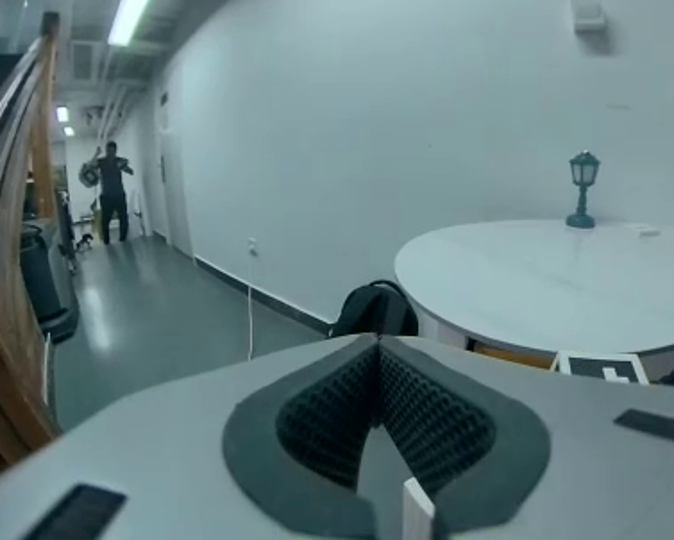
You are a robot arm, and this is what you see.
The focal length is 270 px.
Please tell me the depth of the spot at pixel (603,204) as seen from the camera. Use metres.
0.518 m or so.

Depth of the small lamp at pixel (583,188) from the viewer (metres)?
Approximately 0.481 m.

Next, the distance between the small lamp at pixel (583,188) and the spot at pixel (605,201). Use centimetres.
Roughly 13.0 cm in a straight line.

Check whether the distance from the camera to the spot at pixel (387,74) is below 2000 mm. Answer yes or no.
Yes.

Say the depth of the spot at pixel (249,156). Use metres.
1.517 m.

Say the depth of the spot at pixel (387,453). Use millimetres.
The depth is 873 mm.

